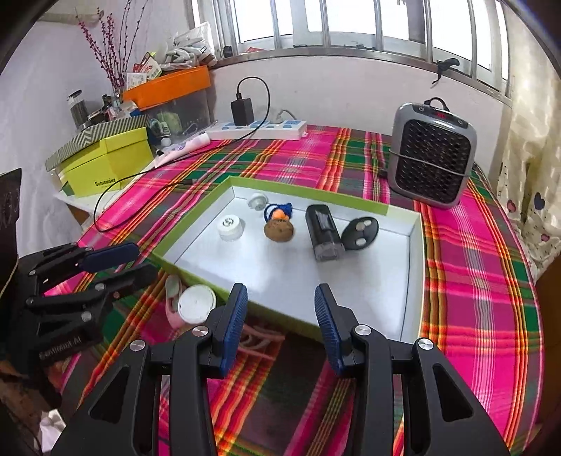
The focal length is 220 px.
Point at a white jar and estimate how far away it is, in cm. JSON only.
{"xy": [230, 227], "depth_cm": 22.9}
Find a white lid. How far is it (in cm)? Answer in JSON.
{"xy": [196, 303], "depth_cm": 15.6}
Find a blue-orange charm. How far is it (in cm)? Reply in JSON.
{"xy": [278, 212], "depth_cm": 23.7}
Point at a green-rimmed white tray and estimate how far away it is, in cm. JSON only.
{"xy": [415, 280], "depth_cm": 15.9}
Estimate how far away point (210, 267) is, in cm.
21.7
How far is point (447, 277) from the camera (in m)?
0.172
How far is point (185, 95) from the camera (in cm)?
48.0
